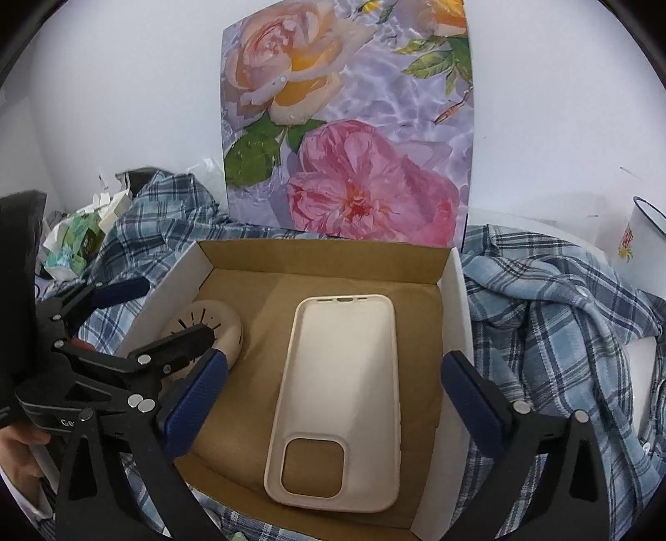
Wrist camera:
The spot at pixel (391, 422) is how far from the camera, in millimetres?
130

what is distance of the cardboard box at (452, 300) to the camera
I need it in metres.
0.154

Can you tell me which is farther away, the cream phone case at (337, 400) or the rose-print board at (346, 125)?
rose-print board

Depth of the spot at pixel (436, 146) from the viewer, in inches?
7.1

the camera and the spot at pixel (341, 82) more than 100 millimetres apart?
yep

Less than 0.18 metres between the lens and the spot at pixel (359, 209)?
nope

